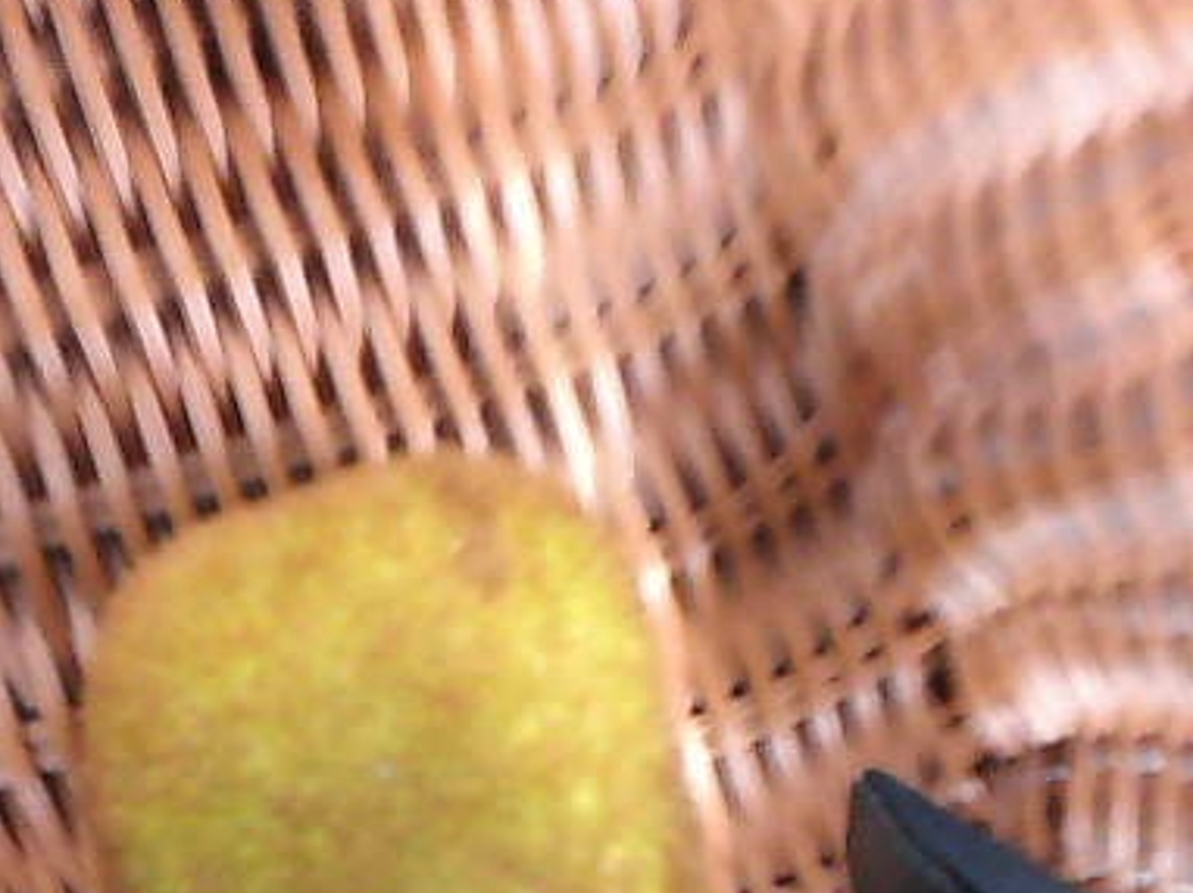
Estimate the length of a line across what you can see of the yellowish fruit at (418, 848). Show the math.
Real size ≈ 4.9 cm
Opposite edges: (100, 872), (698, 827)
Apparent size = √((698 − 100)² + (872 − 827)²) = 600 px
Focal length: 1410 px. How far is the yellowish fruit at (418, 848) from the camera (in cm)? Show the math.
Depth = focal length × real size / apparent size = 1410 × 4.9 / 600 = 11.5 cm
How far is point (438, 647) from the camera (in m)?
0.11
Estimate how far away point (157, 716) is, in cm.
11.1
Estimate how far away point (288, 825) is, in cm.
10.8
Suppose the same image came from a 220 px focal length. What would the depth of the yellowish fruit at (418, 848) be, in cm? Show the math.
Depth = focal length × real size / apparent size = 220 × 4.9 / 600 = 1.8 cm
